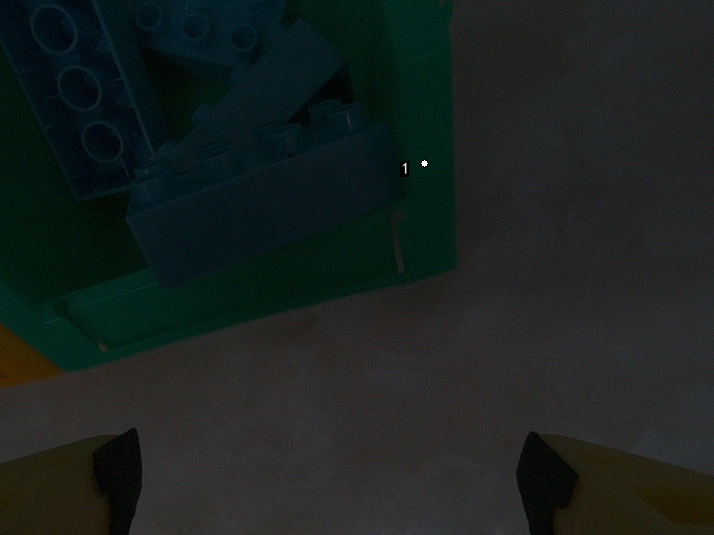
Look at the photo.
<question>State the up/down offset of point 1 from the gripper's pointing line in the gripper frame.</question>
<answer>0.050 m up.</answer>
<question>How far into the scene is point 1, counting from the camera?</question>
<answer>0.104 m.</answer>
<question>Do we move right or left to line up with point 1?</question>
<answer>Right.</answer>
